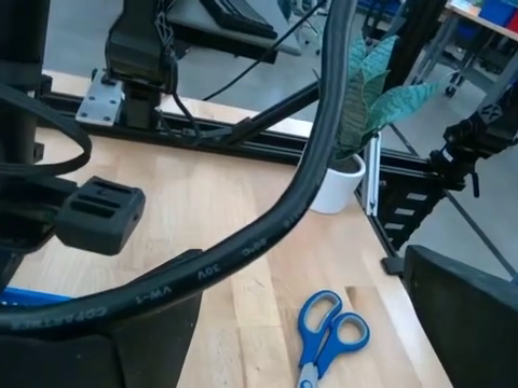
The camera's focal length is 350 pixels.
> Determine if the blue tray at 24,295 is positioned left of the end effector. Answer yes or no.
Yes.
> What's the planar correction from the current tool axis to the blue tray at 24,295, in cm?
Left: 18.8 cm, down: 9.7 cm.
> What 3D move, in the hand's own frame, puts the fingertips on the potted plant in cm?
Right: 14.6 cm, up: 0.9 cm, forward: 37.9 cm.
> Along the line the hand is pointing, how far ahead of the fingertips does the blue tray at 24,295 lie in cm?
11.3 cm.
